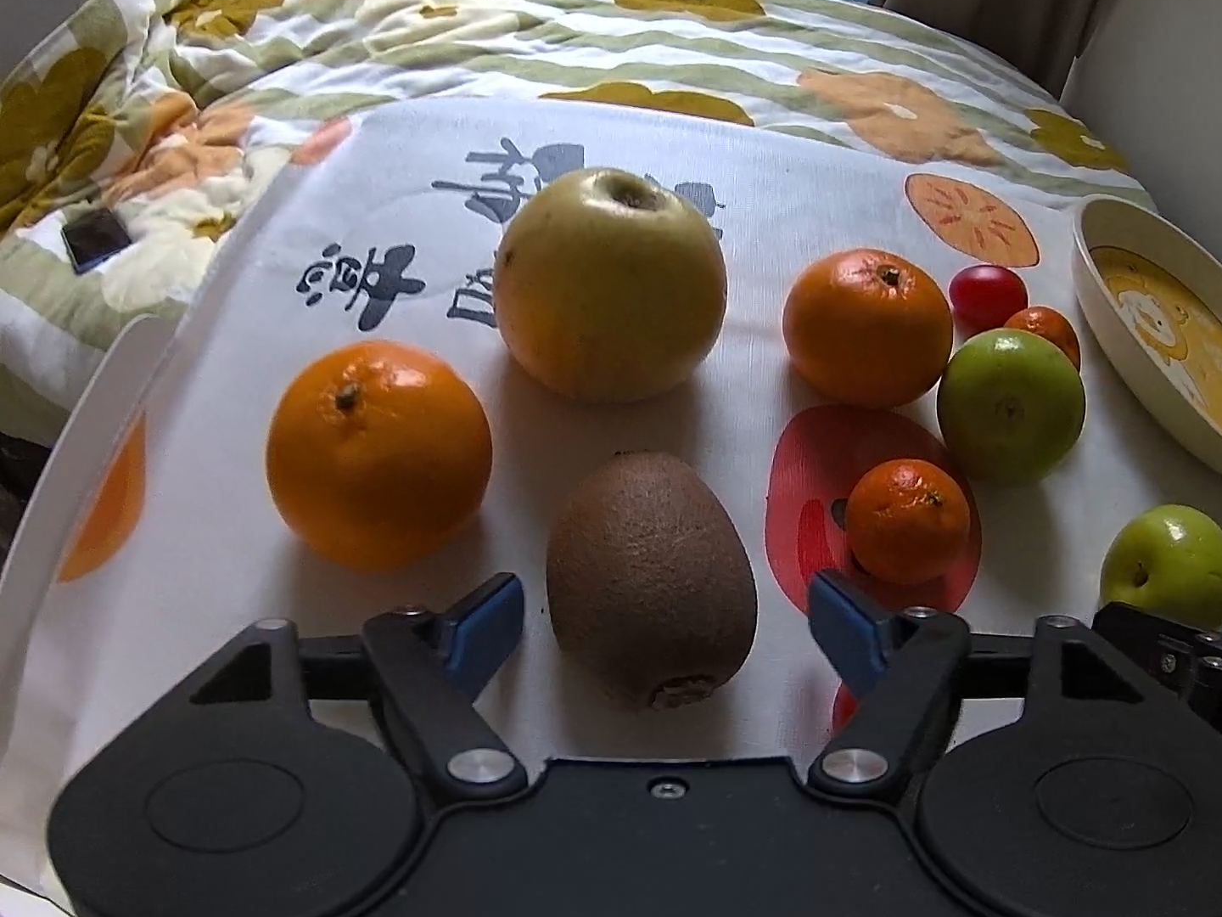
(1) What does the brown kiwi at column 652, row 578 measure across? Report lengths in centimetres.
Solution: around 4.9 centimetres
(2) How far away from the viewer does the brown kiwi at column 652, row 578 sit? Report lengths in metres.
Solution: around 0.135 metres
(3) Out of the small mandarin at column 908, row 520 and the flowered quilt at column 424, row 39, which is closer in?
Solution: the small mandarin
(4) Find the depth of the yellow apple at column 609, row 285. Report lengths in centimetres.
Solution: around 16.9 centimetres
